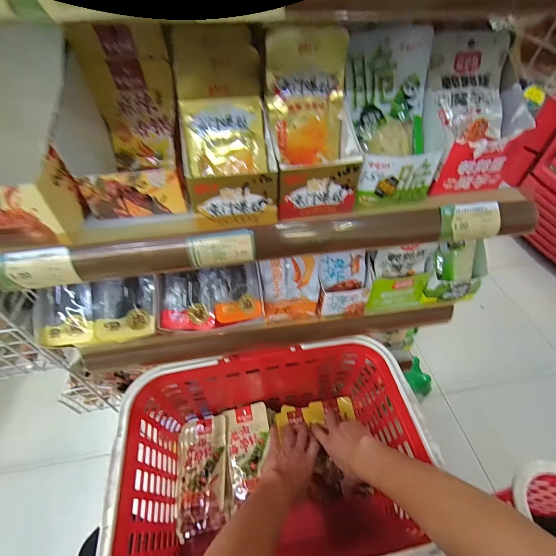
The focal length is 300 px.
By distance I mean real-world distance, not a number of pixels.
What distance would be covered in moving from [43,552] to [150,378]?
1169 millimetres

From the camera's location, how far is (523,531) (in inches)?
9.99

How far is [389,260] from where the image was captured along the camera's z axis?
1.400 ft

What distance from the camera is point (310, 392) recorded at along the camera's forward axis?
2.120 ft

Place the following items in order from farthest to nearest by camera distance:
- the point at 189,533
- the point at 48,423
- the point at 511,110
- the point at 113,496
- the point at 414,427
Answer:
the point at 48,423 → the point at 189,533 → the point at 414,427 → the point at 113,496 → the point at 511,110

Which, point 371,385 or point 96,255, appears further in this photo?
point 371,385

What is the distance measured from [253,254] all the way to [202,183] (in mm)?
87

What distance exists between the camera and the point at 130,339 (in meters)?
0.386

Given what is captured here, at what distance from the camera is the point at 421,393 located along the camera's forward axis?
912mm

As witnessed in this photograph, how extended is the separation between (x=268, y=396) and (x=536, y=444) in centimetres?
120.6

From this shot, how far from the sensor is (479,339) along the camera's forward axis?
53.09 inches

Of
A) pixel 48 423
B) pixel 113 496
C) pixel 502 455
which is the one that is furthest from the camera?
pixel 48 423

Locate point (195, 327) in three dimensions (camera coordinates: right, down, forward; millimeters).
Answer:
(-110, 65, 394)

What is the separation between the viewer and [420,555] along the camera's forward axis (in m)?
0.340

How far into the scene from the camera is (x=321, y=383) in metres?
0.643

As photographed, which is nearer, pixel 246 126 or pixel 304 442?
pixel 246 126

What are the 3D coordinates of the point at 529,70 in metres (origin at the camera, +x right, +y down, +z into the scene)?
(0.285, -0.236, 0.339)

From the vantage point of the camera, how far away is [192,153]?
30.6 cm

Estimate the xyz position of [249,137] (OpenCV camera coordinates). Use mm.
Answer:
(-29, -143, 304)

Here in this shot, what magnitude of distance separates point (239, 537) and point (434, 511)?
0.681 feet

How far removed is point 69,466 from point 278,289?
1311 millimetres

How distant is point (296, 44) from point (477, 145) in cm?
20.8
